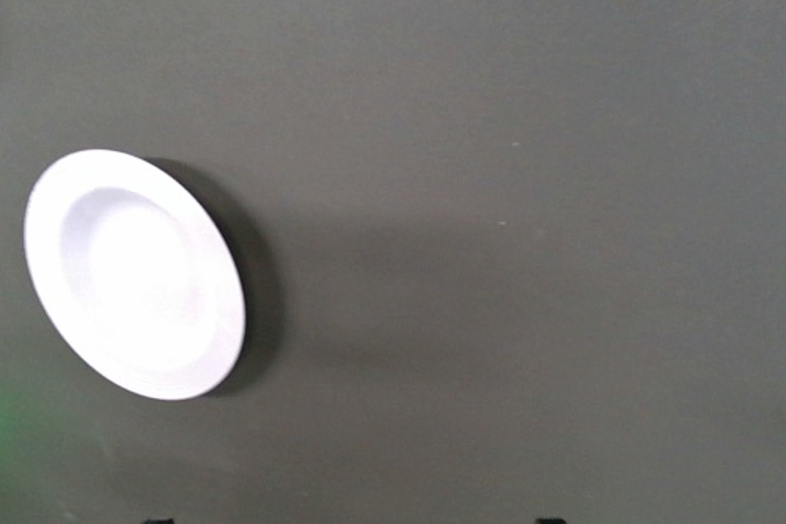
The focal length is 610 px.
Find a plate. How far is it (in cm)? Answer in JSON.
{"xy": [135, 276], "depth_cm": 53.4}
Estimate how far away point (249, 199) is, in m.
0.477
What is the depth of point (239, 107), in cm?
44.8
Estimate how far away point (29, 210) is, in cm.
51.3
